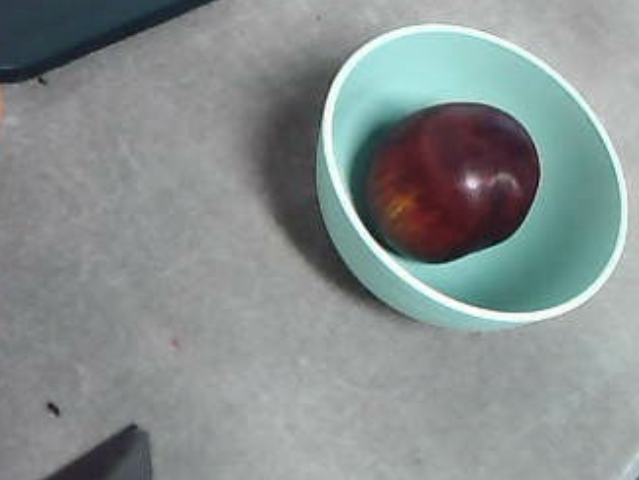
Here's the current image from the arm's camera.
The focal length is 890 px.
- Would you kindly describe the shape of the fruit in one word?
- Round
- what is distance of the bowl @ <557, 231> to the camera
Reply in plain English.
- Around 0.347 m.
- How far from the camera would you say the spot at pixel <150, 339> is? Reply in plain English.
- I'd say 0.308 m.
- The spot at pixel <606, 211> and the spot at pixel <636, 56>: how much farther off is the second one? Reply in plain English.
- The spot at pixel <636, 56> sits 0.112 m further back.
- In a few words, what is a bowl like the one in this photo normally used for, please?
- Holding or serving food
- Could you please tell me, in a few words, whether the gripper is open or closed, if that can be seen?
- Can't tell for certain
